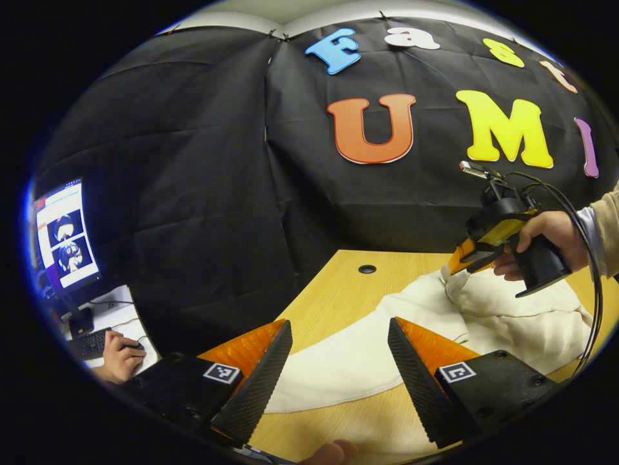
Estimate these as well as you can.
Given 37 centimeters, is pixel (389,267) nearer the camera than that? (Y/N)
N.
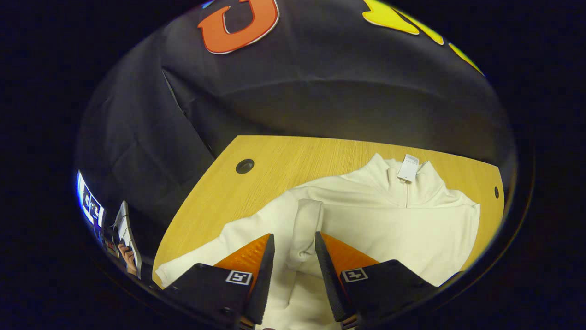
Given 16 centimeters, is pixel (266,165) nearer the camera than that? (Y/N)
N.
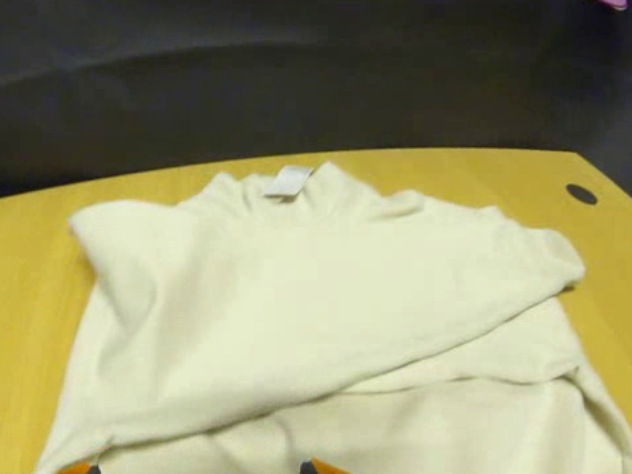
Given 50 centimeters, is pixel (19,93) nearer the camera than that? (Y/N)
Y.
